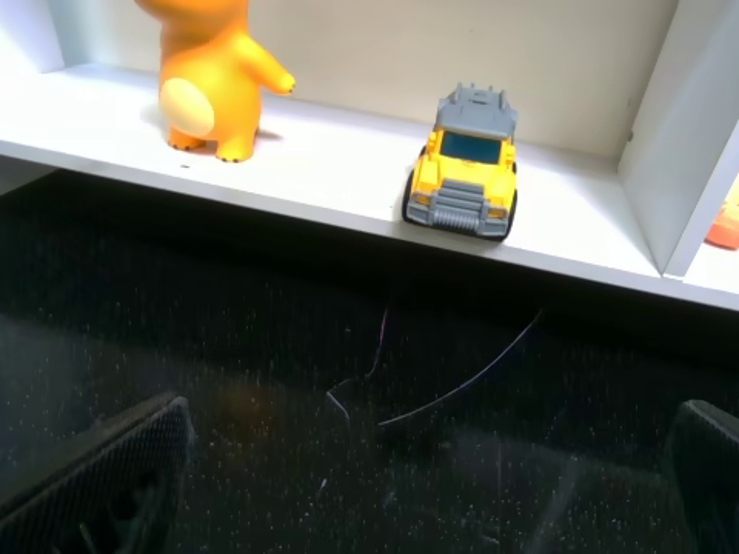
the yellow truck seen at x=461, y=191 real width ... 5.2 centimetres
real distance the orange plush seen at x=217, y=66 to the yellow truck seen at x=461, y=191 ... 17.3 centimetres
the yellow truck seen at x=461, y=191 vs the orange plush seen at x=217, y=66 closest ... the yellow truck
